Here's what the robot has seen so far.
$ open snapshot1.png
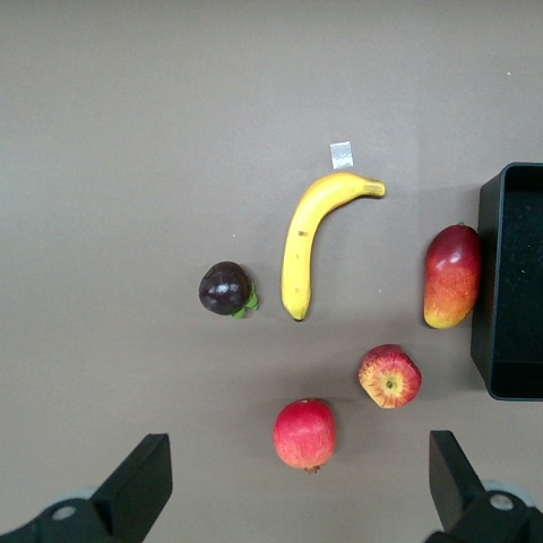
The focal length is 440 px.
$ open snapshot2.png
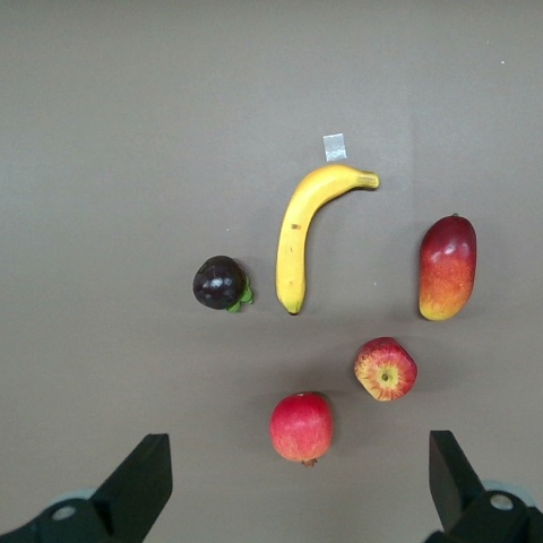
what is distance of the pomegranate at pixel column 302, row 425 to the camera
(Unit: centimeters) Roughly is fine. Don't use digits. Fifty centimetres.
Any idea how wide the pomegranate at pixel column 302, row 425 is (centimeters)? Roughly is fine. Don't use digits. Seven centimetres.
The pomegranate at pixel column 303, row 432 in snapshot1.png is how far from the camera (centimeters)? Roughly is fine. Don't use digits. Fifty centimetres.
